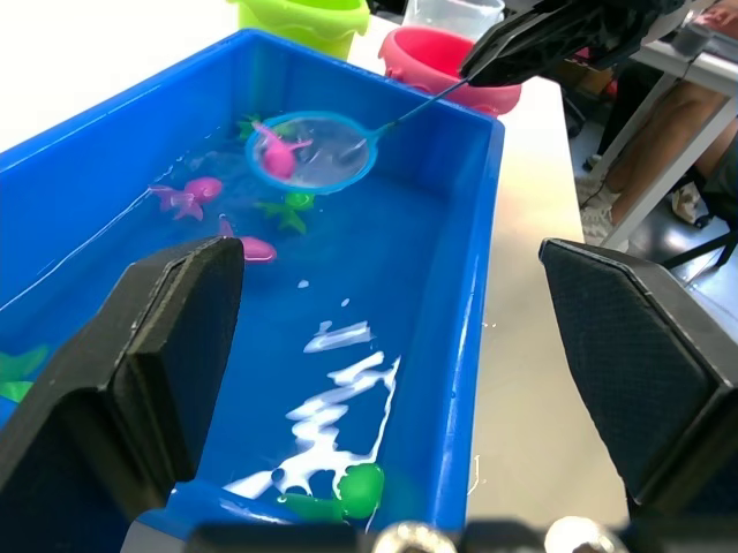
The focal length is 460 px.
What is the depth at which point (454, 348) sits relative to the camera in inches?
6.38

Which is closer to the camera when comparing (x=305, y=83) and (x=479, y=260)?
(x=479, y=260)

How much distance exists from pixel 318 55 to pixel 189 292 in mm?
284

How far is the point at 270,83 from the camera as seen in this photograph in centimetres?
32.3

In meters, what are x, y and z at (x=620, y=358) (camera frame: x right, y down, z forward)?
(0.040, 0.013, 0.071)

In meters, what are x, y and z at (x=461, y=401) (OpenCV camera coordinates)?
(0.029, 0.040, 0.145)

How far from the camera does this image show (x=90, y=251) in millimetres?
223

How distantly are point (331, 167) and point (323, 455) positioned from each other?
15.5cm

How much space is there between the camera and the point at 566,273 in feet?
0.294

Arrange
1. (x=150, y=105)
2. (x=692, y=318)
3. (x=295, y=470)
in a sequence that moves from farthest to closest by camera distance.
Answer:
1. (x=150, y=105)
2. (x=295, y=470)
3. (x=692, y=318)

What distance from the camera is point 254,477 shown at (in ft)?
0.568

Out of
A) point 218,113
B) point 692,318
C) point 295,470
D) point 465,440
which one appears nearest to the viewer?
point 692,318

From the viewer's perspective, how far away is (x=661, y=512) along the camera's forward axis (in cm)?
6.6

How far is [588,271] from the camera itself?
8.1 cm

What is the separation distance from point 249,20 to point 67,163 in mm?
213

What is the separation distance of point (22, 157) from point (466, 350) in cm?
18.7

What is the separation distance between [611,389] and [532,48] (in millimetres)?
258

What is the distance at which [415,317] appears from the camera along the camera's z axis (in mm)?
244

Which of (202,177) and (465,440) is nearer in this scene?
(465,440)

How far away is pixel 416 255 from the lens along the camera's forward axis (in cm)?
28.3

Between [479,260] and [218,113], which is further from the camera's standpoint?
[218,113]

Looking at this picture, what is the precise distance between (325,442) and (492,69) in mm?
239

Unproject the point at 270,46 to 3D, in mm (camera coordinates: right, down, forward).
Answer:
(-68, -158, 308)
